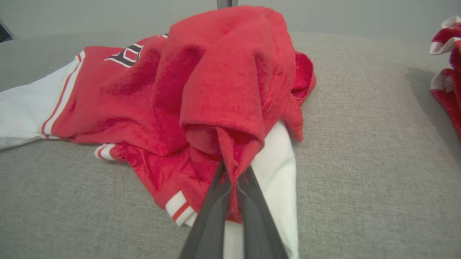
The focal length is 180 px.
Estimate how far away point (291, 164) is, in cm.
12.3
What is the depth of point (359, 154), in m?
0.138
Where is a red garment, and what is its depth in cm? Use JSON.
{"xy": [184, 98], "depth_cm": 9.1}
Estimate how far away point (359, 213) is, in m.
0.115
